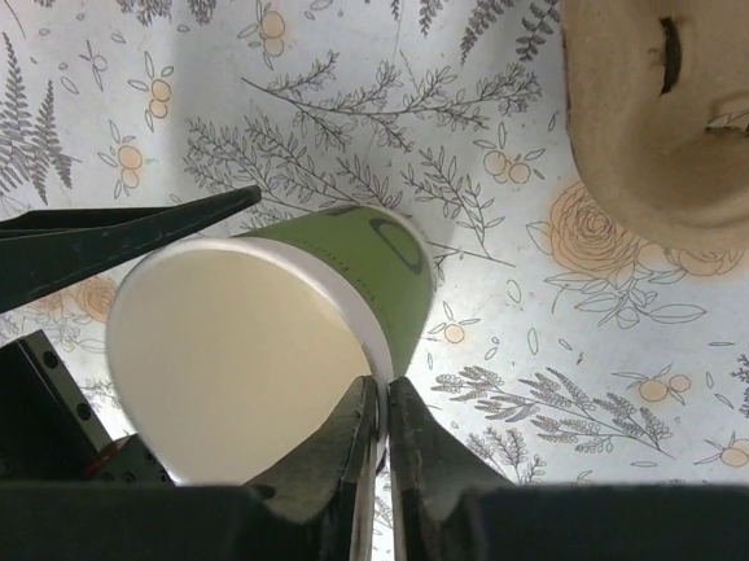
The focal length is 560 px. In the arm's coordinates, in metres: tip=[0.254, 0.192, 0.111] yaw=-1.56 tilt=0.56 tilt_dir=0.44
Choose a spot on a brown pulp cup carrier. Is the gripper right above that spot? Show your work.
Brown pulp cup carrier: at (739, 117)
Spot straight below the gripper: (417, 326)
Error right in the image: about 0.095 m
Error up in the image: about 0.065 m
Image right, in the arm's axes = (cos(yaw), sin(yaw)) = (cos(-1.56), sin(-1.56)) = (0.011, -1.000)
Image up, in the arm's axes = (-sin(yaw), cos(yaw)) = (1.000, 0.011)
Move = error right * image right + error up * image up = 0.095 * (0.011, -1.000) + 0.065 * (1.000, 0.011) = (0.066, -0.094) m
Goal = tip + move = (0.254, 0.192) + (0.066, -0.094) = (0.320, 0.098) m
Distance to move = sqrt(0.066^2 + (-0.094)^2) = 0.115 m
Lined up (within 0.02 m)? 0.115 >= 0.02, so no
